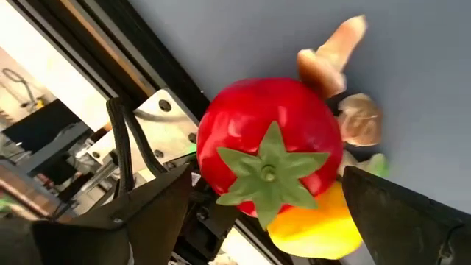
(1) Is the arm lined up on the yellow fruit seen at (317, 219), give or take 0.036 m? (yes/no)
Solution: No.
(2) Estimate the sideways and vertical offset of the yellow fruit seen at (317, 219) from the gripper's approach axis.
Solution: The in-plane displacement from the gripper axis to the yellow fruit seen at (317, 219) amounts to 3.6 cm right and 3.7 cm down.
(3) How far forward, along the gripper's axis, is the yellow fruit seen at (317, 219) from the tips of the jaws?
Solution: Only counting the approach direction, the yellow fruit seen at (317, 219) is forward of the fingertip plane by 1.6 cm.
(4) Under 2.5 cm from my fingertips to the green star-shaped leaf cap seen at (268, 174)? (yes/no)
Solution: Yes.
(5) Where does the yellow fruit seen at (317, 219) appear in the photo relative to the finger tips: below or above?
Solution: In the photo, the yellow fruit seen at (317, 219) is below the finger tips.
